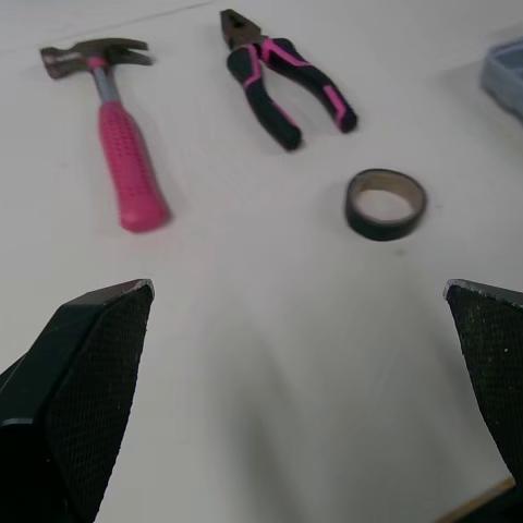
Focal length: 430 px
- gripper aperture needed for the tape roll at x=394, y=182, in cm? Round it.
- 4 cm.
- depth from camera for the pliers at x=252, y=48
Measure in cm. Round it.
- 30 cm.
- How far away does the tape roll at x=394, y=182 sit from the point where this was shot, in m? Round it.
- 0.23 m.
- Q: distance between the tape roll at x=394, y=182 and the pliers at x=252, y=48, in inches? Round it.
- 6 in.
